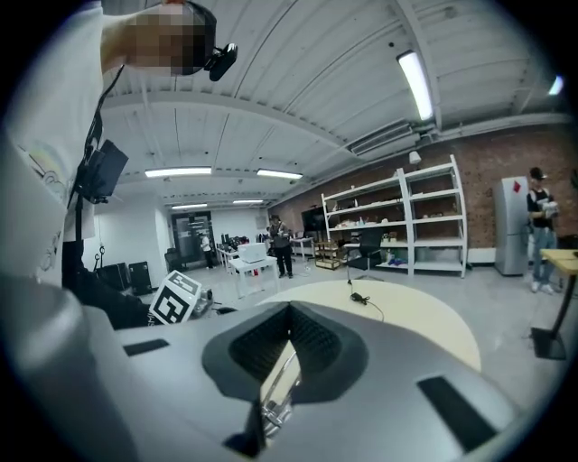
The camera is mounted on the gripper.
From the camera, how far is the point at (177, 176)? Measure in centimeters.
253.3 cm
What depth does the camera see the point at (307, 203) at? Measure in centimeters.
478.2 cm
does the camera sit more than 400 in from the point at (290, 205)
no
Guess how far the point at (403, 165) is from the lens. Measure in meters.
2.274 m
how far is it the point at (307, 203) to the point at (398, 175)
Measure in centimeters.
313.0 cm
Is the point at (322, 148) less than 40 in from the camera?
no
